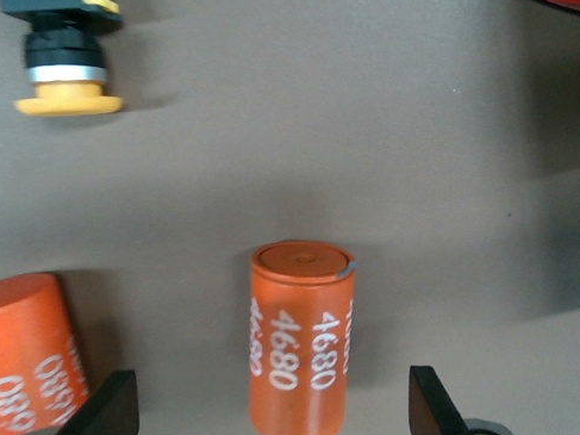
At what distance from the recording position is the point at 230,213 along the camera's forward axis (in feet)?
0.713

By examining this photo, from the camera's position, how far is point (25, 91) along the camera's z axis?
20.6 centimetres

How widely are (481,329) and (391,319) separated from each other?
46 millimetres

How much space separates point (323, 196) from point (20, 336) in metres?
0.143

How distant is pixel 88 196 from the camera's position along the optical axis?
0.218m

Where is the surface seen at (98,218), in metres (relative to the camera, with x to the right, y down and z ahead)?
(-0.091, 0.000, 0.221)

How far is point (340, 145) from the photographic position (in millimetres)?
206

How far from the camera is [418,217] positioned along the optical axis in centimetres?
21.4

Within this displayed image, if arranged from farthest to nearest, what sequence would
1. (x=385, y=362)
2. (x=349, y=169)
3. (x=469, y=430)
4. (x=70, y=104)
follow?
(x=385, y=362)
(x=349, y=169)
(x=70, y=104)
(x=469, y=430)

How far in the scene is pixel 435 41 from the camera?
0.192 meters

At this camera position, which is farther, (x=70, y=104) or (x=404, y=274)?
(x=404, y=274)

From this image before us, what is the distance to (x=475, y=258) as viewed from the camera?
21.8cm

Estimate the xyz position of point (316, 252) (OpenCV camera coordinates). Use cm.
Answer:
(1.2, 1.5, 20.6)

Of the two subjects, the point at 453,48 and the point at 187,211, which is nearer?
the point at 453,48

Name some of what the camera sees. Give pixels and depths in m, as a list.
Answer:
- yellow button (56, 20): 0.176 m

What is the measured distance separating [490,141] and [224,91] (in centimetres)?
12.0

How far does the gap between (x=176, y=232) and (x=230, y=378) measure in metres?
0.082

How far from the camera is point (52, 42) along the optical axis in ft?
0.575
